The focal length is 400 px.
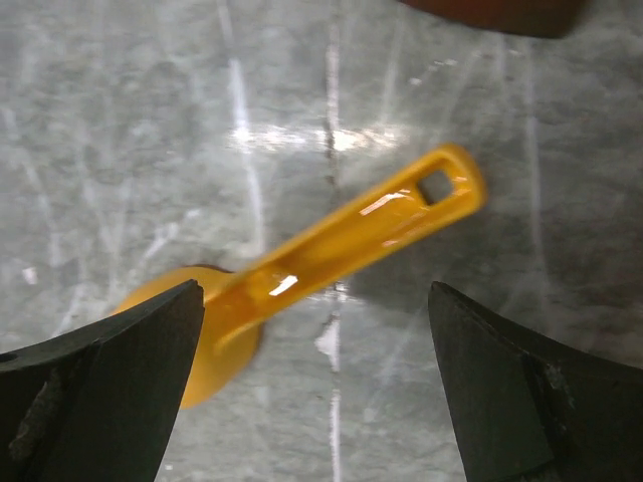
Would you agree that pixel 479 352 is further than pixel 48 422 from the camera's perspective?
Yes

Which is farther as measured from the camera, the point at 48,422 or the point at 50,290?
the point at 50,290

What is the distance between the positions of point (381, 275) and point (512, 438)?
8.8cm

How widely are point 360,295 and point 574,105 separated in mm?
103

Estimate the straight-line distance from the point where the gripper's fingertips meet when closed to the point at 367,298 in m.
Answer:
0.028

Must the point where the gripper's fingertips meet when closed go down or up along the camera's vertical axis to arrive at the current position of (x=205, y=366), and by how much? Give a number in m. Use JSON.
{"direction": "down", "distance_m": 0.032}

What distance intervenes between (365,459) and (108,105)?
0.204 meters

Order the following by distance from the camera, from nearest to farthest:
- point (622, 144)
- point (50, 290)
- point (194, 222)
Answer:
point (622, 144), point (194, 222), point (50, 290)

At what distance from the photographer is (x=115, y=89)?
0.581 feet

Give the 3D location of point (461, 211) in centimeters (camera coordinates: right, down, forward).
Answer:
(4.0, -0.8, 11.8)

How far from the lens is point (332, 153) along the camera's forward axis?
156mm

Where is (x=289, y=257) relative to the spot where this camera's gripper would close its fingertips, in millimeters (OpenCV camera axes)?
(-10, -11, 5)

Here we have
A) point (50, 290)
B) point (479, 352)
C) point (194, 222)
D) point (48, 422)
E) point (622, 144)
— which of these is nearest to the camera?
point (48, 422)

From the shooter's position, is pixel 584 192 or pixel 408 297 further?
pixel 408 297

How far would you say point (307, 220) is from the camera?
16.6 centimetres

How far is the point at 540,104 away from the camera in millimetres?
132

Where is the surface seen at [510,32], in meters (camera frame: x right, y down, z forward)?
(0.058, -0.066, 0.125)

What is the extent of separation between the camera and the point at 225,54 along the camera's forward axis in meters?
0.159

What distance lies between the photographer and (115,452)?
0.290ft

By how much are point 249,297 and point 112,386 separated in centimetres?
7.6

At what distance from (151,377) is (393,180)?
9.2cm

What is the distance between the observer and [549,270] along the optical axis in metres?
0.143

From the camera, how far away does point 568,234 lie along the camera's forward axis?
0.139 metres

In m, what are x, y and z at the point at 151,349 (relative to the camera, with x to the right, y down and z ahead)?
(-0.047, 0.030, 0.105)

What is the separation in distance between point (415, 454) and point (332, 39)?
17.9cm

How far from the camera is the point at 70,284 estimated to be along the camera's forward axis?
21.4cm

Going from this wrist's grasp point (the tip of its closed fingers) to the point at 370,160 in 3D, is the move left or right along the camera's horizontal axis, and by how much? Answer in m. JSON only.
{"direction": "right", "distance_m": 0.021}
